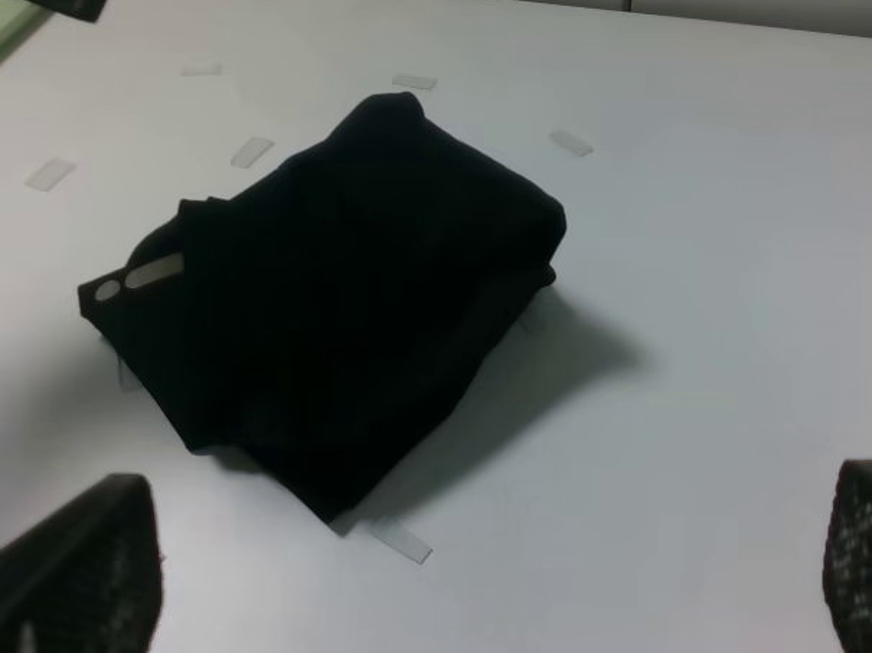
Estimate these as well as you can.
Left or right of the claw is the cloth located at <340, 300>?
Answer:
Left.
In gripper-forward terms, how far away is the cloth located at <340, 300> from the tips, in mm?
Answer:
About 322 mm.
